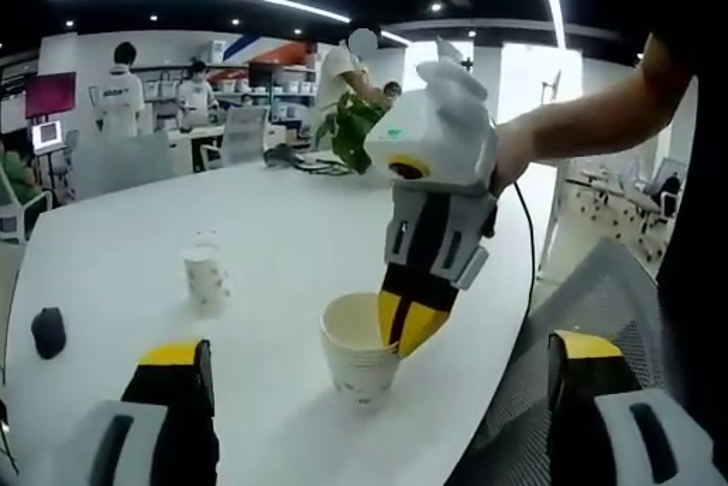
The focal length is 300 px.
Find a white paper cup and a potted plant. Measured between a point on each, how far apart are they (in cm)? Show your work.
White paper cup: at (206, 279), depth ≈ 33.0 cm
Potted plant: at (353, 116), depth ≈ 88.4 cm
Difference across the image ≈ 38.5 cm
Depth difference = 88.4 − 33.0 = 55.4 cm
Straight-line distance = √(difference across the image² + depth difference²) = √(38.5² + 55.4²) = 67.5 cm
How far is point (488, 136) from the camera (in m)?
0.179
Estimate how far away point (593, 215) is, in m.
3.286
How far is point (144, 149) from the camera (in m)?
0.882
